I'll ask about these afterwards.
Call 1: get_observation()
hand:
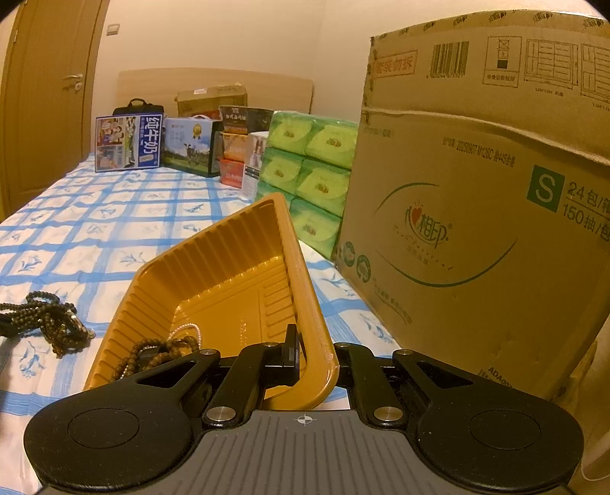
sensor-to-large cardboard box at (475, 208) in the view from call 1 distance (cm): 21.5
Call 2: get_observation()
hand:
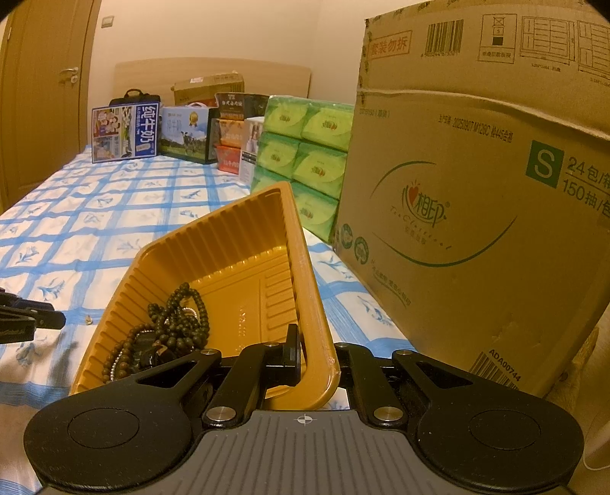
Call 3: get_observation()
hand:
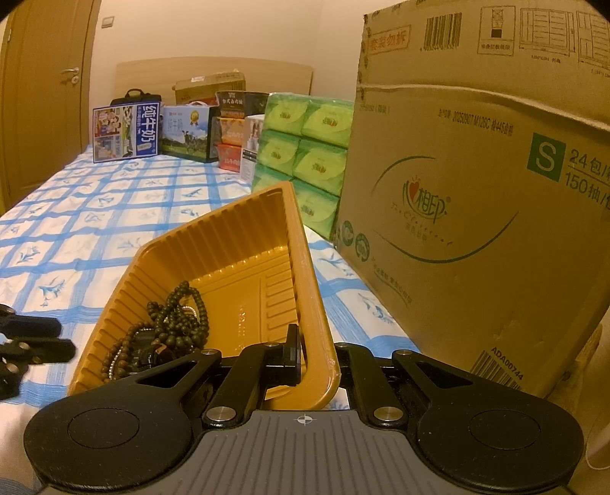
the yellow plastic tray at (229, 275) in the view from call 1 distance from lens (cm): 33.2
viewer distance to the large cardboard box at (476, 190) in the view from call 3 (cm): 20.2
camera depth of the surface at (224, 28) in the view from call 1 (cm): 131.7
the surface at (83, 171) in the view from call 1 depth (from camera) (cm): 82.9
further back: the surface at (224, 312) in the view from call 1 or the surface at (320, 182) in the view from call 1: surface at (320, 182) in the view from call 1
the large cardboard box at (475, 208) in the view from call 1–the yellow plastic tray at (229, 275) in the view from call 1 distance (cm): 27.4
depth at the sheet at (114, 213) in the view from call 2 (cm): 49.2
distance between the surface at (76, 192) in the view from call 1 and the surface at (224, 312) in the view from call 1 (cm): 76.9
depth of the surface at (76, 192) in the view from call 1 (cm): 64.0
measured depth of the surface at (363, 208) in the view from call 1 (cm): 40.2
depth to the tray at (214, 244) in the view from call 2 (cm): 32.0
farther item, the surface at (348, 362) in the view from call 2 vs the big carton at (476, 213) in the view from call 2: big carton at (476, 213) in the view from call 2
